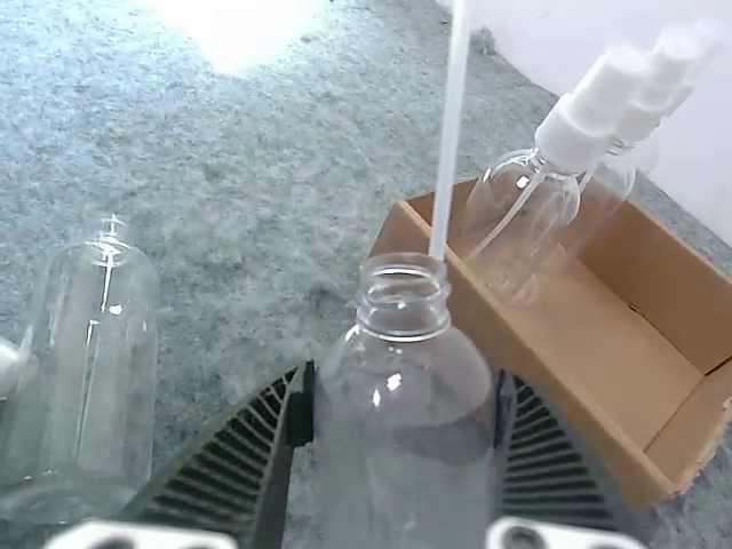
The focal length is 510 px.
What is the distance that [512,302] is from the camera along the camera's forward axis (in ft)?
0.973

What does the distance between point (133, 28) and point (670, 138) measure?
0.437 metres

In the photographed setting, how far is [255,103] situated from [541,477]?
0.321 meters

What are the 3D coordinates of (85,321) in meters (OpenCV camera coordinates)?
(-0.118, 0.019, 0.210)

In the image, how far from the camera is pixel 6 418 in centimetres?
17.9

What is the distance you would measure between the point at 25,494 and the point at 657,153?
1.634 ft

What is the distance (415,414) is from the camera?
111mm

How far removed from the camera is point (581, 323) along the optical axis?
305 mm

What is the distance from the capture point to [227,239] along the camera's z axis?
0.859 feet

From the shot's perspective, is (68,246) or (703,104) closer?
(68,246)

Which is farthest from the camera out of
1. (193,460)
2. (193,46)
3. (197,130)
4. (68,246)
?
(193,46)

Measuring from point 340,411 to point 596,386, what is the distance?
0.673 ft

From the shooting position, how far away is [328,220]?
0.295 meters

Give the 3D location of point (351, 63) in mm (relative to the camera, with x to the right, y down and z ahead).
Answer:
(-21, -177, 432)

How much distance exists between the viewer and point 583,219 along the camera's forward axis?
0.264 m

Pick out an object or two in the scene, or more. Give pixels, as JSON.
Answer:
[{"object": "clear plastic bottle", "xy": [400, 344]}]

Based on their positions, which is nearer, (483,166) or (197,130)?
(197,130)

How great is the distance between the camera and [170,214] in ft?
0.858
